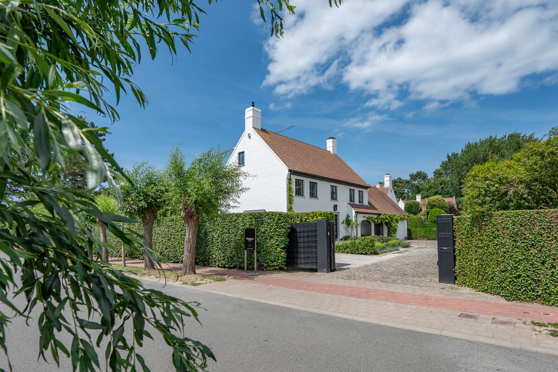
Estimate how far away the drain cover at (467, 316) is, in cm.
693.8
